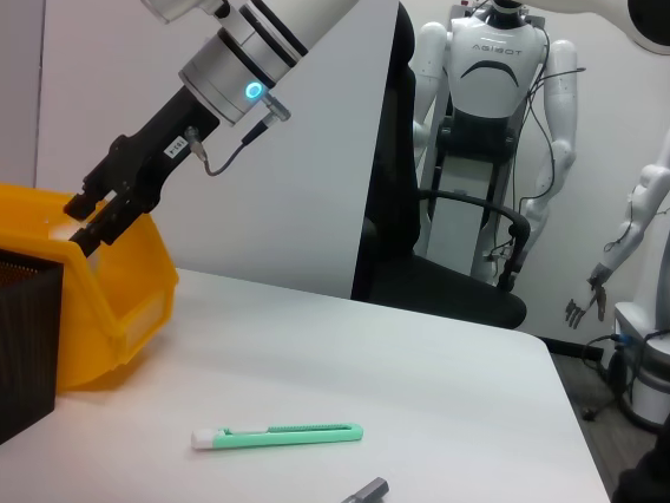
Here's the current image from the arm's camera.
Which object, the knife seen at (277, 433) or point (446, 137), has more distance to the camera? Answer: point (446, 137)
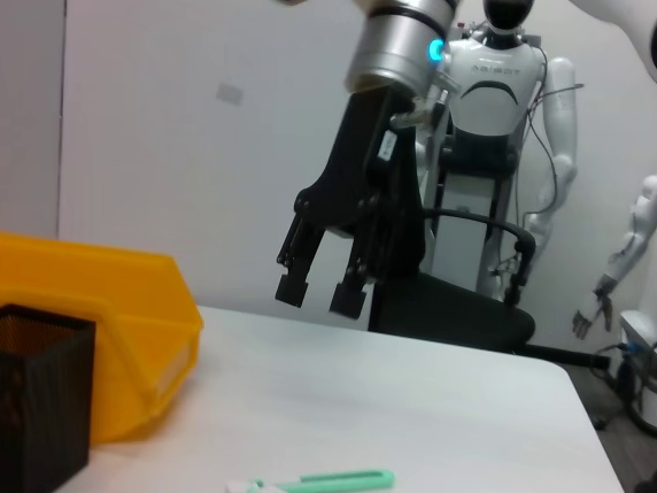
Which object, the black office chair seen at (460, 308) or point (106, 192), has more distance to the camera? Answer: the black office chair seen at (460, 308)
